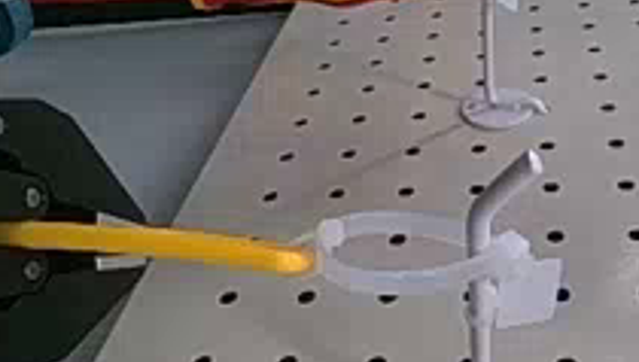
**Give the range difference of the surface at (430,196) relative to the surface at (1,126). (in inches)**
about 5.7 inches

**Give the range difference of the surface at (135,86) relative to the surface at (546,205). (in inches)**
about 8.6 inches

**Give the range difference of the surface at (83,19) relative to the surface at (190,111). (in inches)**
about 6.0 inches

**What's the 3D distance the surface at (546,205) to the surface at (83,19)? (in inches)**
about 17.7 inches

**At what distance from the camera does the surface at (521,336) appear? (in inches)**
about 7.7 inches

